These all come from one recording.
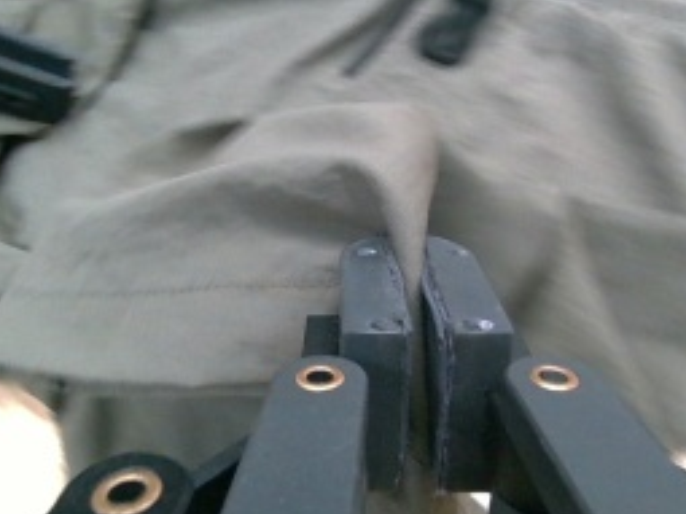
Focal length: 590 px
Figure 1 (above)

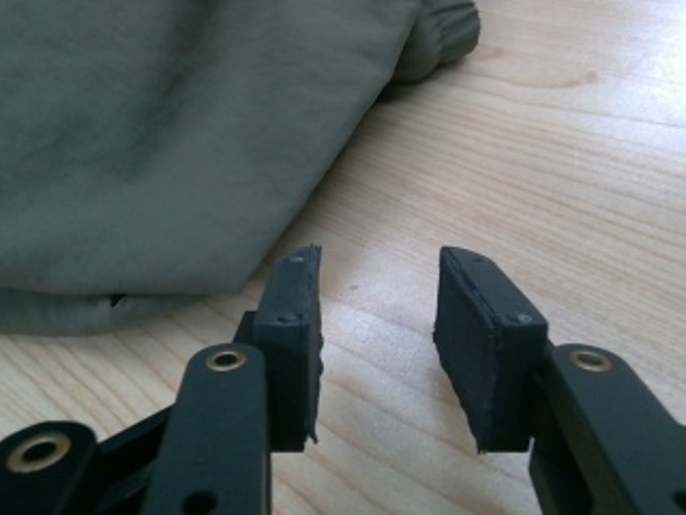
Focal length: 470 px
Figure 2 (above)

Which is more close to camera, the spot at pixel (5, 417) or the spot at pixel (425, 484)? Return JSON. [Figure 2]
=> {"answer": "spot at pixel (425, 484)"}
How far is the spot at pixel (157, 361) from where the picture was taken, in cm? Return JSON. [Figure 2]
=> {"answer_cm": 13.8}
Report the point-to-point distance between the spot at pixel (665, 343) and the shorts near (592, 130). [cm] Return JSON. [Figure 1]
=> {"answer_cm": 9.7}
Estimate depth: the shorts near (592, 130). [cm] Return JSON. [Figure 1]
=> {"answer_cm": 24.4}
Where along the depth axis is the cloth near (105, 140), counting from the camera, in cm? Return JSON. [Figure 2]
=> {"answer_cm": 13.4}
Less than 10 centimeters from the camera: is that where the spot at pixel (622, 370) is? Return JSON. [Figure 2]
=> {"answer": true}
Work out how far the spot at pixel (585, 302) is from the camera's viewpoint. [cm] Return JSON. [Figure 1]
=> {"answer_cm": 19.8}
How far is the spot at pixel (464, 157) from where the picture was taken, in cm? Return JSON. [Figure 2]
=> {"answer_cm": 15.3}
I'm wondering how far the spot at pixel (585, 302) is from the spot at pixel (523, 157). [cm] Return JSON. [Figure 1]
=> {"answer_cm": 6.8}
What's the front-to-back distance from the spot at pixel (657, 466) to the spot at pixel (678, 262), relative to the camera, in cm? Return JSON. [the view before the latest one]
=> {"answer_cm": 14.1}
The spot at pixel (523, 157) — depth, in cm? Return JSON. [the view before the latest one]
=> {"answer_cm": 23.5}
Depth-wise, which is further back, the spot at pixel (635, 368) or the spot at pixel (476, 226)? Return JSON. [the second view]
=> {"answer": "spot at pixel (476, 226)"}
